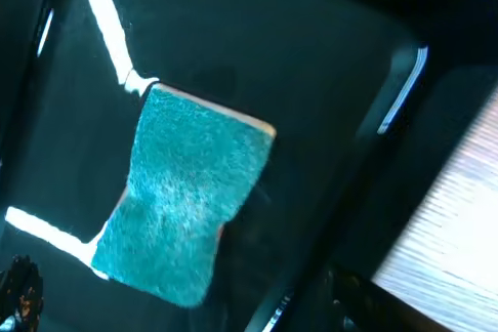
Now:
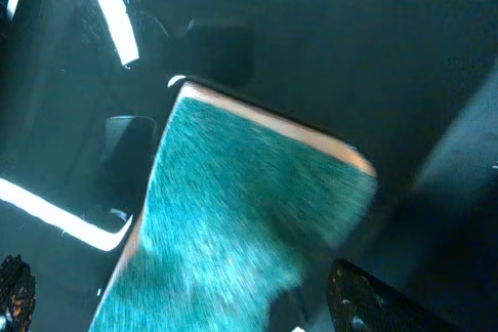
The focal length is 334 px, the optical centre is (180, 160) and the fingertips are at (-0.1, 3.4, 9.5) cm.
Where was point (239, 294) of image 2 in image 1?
[193, 221]
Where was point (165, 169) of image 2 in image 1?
[142, 135]
